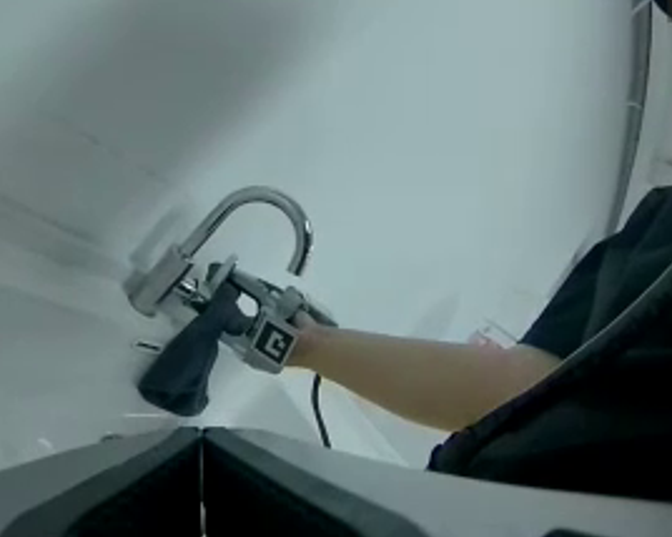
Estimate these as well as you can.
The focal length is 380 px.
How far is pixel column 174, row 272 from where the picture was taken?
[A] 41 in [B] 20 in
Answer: [B]
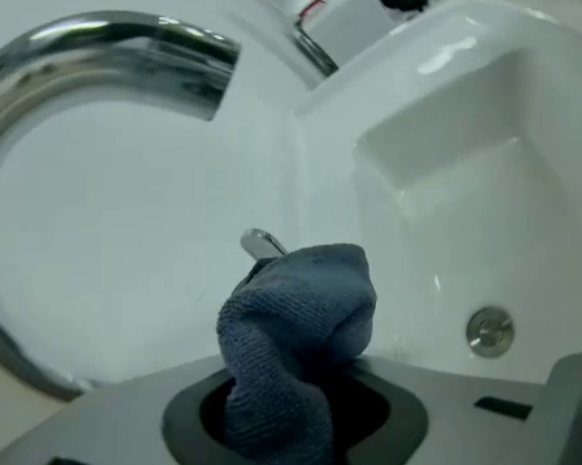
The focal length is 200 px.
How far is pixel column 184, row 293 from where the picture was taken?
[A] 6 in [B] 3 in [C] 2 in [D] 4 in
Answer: [A]
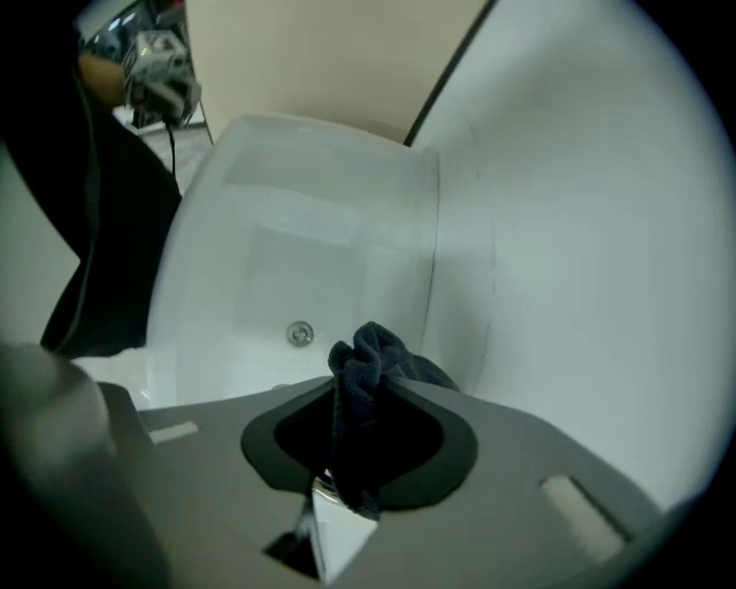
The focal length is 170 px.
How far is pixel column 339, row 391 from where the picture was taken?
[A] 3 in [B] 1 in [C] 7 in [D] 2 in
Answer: [A]
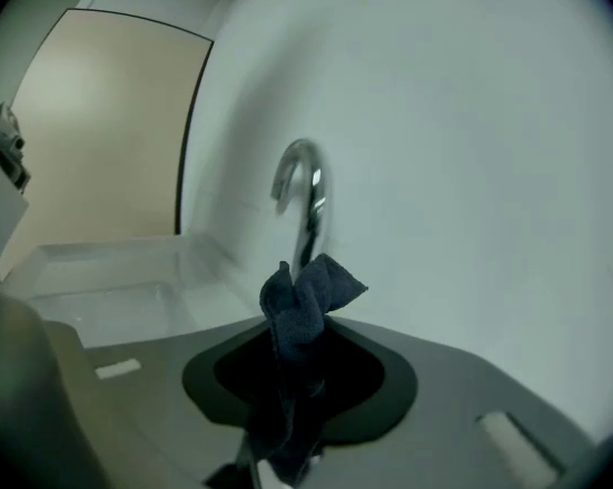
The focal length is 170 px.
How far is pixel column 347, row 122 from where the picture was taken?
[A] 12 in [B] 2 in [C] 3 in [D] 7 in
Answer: [D]
